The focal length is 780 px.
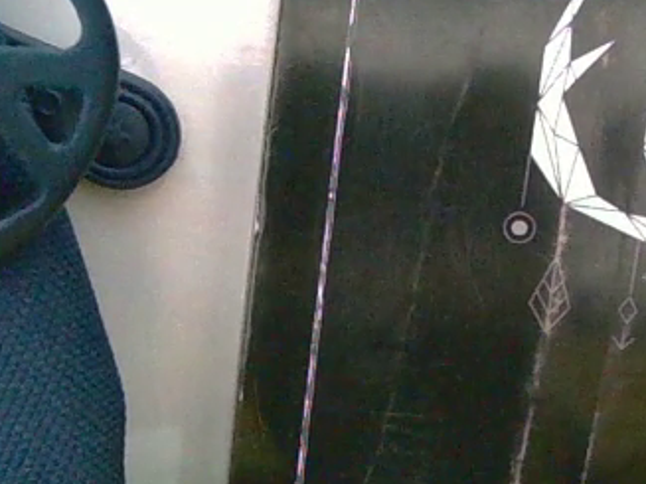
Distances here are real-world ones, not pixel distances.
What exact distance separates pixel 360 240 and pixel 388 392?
0.020m

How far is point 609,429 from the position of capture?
99 mm

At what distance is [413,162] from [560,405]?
0.037m

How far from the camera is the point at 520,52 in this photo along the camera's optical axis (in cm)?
9.6

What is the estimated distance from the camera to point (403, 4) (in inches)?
3.77

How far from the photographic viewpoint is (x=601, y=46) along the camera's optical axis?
94 mm

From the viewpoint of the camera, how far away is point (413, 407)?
0.101 meters

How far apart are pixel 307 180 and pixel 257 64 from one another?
15 mm

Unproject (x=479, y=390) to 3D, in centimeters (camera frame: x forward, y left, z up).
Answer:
(10.1, -2.1, -1.9)

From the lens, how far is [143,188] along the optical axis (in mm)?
97

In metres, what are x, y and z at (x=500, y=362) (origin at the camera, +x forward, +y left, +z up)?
(0.100, -0.023, -0.016)

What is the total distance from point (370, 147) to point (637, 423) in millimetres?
50

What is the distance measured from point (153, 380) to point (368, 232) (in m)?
0.032

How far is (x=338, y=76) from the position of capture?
9.6cm

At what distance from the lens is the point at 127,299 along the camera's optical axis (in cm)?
9.8

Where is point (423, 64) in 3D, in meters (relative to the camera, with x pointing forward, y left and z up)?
(0.097, -0.013, 0.022)

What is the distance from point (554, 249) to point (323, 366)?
0.109ft

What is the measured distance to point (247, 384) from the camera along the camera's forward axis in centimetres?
10.1
